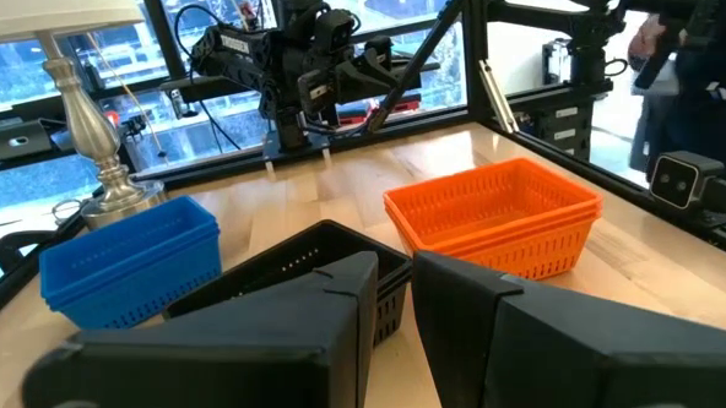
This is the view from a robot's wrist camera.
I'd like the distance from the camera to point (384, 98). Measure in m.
0.846
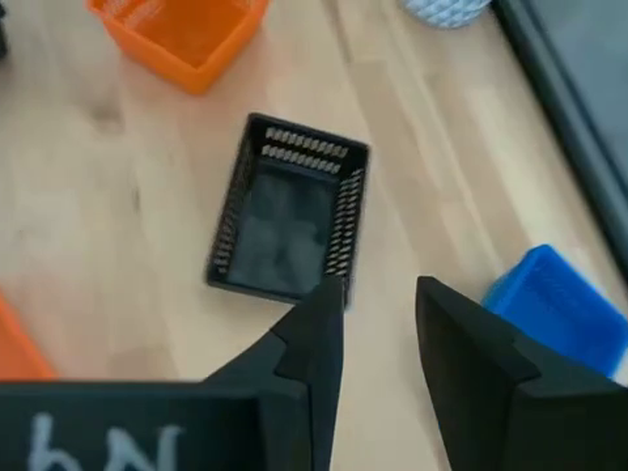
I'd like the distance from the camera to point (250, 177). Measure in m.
0.397
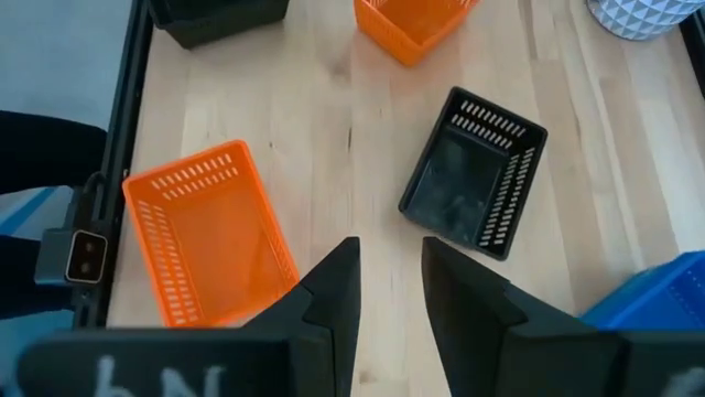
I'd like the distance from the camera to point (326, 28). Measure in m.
0.446
